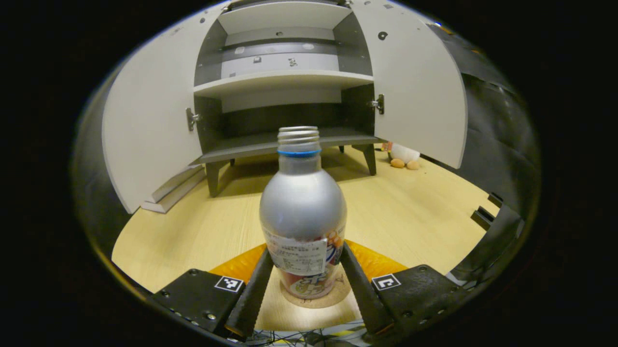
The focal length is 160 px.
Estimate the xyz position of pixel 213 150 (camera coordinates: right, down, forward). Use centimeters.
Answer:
(-23.9, -7.4, 33.0)

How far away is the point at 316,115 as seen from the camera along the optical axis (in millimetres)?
530

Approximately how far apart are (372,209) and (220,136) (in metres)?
0.500

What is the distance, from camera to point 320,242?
0.276ft

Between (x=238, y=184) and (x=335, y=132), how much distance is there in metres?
0.326

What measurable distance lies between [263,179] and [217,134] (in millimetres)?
226

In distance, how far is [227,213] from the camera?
298 millimetres

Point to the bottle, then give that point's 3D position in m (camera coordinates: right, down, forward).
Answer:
[303,217], at (-0.003, 0.025, 0.082)

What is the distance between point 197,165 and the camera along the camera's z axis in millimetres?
408

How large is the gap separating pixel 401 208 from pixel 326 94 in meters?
0.496

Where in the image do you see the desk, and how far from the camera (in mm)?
(411,212), 260 mm

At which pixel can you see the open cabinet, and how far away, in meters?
[284, 81], 0.323 meters

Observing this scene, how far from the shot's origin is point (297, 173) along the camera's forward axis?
9.1 cm

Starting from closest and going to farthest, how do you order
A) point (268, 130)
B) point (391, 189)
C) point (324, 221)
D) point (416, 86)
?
1. point (324, 221)
2. point (416, 86)
3. point (391, 189)
4. point (268, 130)

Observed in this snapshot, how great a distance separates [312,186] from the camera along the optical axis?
3.52 inches

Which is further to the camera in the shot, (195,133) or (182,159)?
(195,133)

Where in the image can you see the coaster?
[316,298]

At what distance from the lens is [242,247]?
0.214m

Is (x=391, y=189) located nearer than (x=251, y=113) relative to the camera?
Yes

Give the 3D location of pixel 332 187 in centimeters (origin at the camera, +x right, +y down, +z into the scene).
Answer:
(1.5, 0.8, 9.7)

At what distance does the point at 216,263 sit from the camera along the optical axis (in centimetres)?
17.7
